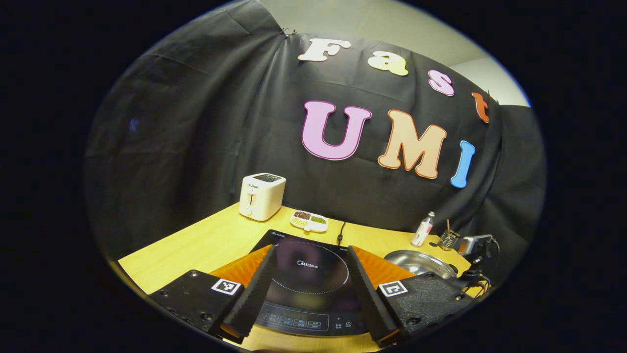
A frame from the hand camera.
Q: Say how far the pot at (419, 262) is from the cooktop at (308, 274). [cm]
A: The cooktop at (308, 274) lies at a distance from the pot at (419, 262) of about 33.6 cm.
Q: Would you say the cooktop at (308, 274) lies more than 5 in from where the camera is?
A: Yes.
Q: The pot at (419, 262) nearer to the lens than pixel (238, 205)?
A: Yes.
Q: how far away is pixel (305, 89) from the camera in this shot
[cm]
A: Measured from the camera, pixel (305, 89) is 68.7 cm away.
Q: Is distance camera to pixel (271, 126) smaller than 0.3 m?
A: No.
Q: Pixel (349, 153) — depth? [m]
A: Seen from the camera, pixel (349, 153) lies at a depth of 0.697 m.
